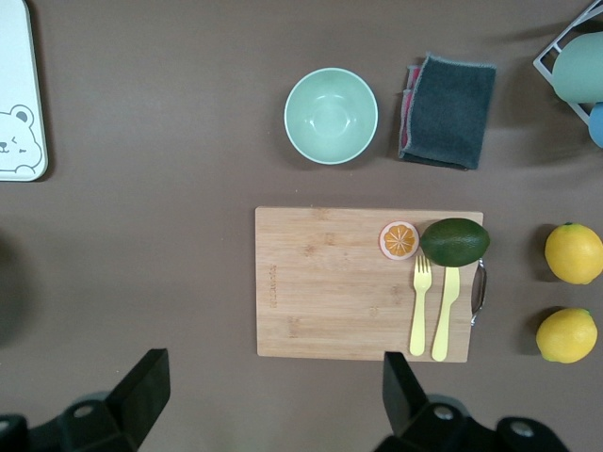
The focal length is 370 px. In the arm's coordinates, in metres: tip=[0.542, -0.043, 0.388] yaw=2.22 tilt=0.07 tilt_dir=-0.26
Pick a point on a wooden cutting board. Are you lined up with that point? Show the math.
Wooden cutting board: pixel (363, 282)
Where the gripper would land: (309, 226)
Gap right in the image ≈ 0.082 m
Gap up in the image ≈ -0.087 m
Image right, in the arm's axes = (cos(yaw), sin(yaw)) = (cos(2.22), sin(2.22)) = (-0.605, 0.797)
Image up, in the arm's axes = (-sin(yaw), cos(yaw)) = (-0.797, -0.605)
Move = gap right × image right + gap up × image up = 0.082 × (-0.605, 0.797) + (-0.087) × (-0.797, -0.605) = (0.020, 0.118) m
Goal = tip + move = (0.542, -0.043) + (0.020, 0.118) = (0.562, 0.075) m
Length of the move = √(0.020² + 0.118²) = 0.120 m
Lined up (within 0.02 m)? 0.120 ≥ 0.02, so no
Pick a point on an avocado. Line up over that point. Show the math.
Avocado: pixel (453, 242)
Where the gripper would land: (309, 226)
Gap right in the image ≈ 0.192 m
Gap up in the image ≈ -0.012 m
Image right, in the arm's axes = (cos(yaw), sin(yaw)) = (cos(2.22), sin(2.22)) = (-0.605, 0.797)
Image up, in the arm's axes = (-sin(yaw), cos(yaw)) = (-0.797, -0.605)
Move = gap right × image right + gap up × image up = 0.192 × (-0.605, 0.797) + (-0.012) × (-0.797, -0.605) = (-0.107, 0.160) m
Goal = tip + move = (0.542, -0.043) + (-0.107, 0.160) = (0.435, 0.117) m
Length of the move = √((-0.107)² + 0.160²) = 0.192 m
Lined up before the move (within 0.02 m)? 0.192 ≥ 0.02, so no
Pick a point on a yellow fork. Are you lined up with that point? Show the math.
Yellow fork: pixel (418, 306)
Where the gripper would land: (309, 226)
Gap right in the image ≈ 0.167 m
Gap up in the image ≈ -0.124 m
Image right, in the arm's axes = (cos(yaw), sin(yaw)) = (cos(2.22), sin(2.22)) = (-0.605, 0.797)
Image up, in the arm's axes = (-sin(yaw), cos(yaw)) = (-0.797, -0.605)
Move = gap right × image right + gap up × image up = 0.167 × (-0.605, 0.797) + (-0.124) × (-0.797, -0.605) = (-0.002, 0.208) m
Goal = tip + move = (0.542, -0.043) + (-0.002, 0.208) = (0.540, 0.165) m
Length of the move = √((-0.002)² + 0.208²) = 0.208 m
Lined up (within 0.02 m)? 0.208 ≥ 0.02, so no
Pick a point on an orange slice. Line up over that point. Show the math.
Orange slice: pixel (399, 240)
Where the gripper would land: (309, 226)
Gap right in the image ≈ 0.133 m
Gap up in the image ≈ -0.021 m
Image right, in the arm's axes = (cos(yaw), sin(yaw)) = (cos(2.22), sin(2.22)) = (-0.605, 0.797)
Image up, in the arm's axes = (-sin(yaw), cos(yaw)) = (-0.797, -0.605)
Move = gap right × image right + gap up × image up = 0.133 × (-0.605, 0.797) + (-0.021) × (-0.797, -0.605) = (-0.064, 0.119) m
Goal = tip + move = (0.542, -0.043) + (-0.064, 0.119) = (0.478, 0.076) m
Length of the move = √((-0.064)² + 0.119²) = 0.135 m
Lined up before the move (within 0.02 m)? 0.135 ≥ 0.02, so no
